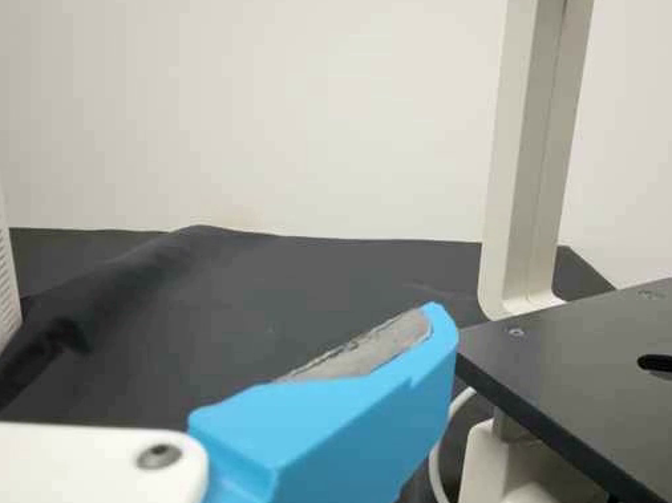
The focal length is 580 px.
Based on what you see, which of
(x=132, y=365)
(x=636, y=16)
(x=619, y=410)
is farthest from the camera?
(x=636, y=16)

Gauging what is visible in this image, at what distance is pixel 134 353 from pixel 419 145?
620mm

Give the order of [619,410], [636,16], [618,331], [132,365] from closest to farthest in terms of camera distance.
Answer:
[619,410] < [618,331] < [132,365] < [636,16]

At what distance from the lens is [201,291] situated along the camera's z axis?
84.5 centimetres

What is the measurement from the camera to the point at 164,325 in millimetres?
734

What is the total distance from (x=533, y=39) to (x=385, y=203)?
81.6cm

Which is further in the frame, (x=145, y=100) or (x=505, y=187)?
(x=145, y=100)

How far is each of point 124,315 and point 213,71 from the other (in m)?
0.502

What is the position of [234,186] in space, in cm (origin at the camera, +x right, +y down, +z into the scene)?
(-19.3, -12.4, 111.2)

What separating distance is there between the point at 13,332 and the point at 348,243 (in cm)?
59.5

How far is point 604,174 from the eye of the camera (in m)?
1.002

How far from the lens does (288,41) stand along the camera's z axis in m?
1.004

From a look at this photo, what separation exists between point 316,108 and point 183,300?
1.422ft

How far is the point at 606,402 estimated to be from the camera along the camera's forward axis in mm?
229

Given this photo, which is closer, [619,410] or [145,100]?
[619,410]

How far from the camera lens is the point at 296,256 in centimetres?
100.6

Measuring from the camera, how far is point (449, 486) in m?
0.428

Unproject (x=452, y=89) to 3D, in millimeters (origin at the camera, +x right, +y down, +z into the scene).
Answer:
(204, -285, 1006)

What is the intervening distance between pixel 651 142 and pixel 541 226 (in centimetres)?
79.5

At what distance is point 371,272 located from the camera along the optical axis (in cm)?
92.9

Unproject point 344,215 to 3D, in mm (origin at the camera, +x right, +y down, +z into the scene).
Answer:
(17, -70, 1115)

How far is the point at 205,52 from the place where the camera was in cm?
102.4

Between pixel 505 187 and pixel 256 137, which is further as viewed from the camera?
pixel 256 137
